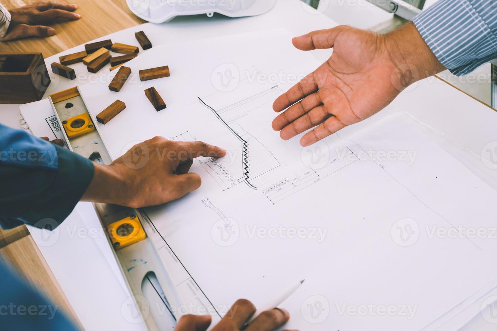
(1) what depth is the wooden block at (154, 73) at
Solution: Around 71.4 centimeters.
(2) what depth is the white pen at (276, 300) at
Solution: Around 47.9 centimeters.
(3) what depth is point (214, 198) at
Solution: Around 56.9 centimeters.
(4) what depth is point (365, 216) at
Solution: Around 54.4 centimeters.
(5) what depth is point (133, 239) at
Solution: Around 51.7 centimeters.
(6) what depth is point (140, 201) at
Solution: Around 53.9 centimeters.
